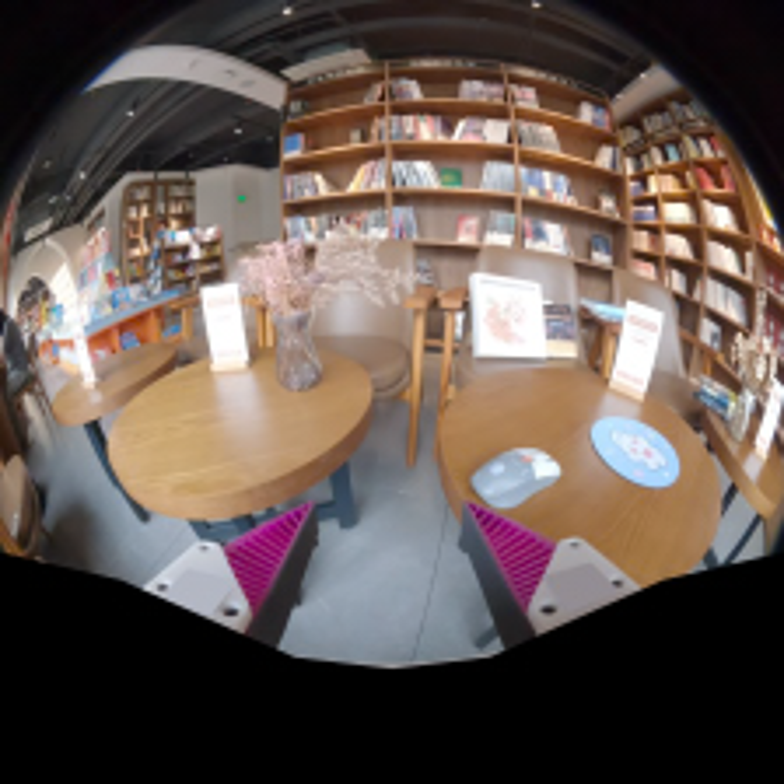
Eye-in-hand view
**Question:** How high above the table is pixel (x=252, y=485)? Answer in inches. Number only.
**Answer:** 0

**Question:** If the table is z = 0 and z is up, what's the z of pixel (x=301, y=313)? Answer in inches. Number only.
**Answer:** 6

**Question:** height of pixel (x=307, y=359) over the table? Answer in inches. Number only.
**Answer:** 2

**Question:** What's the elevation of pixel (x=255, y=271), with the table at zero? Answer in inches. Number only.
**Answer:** 9

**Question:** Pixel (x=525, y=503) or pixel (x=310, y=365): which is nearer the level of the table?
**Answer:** pixel (x=525, y=503)

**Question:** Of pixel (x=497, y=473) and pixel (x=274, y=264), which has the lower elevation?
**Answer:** pixel (x=497, y=473)

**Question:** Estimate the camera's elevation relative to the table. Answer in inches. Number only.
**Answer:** 11

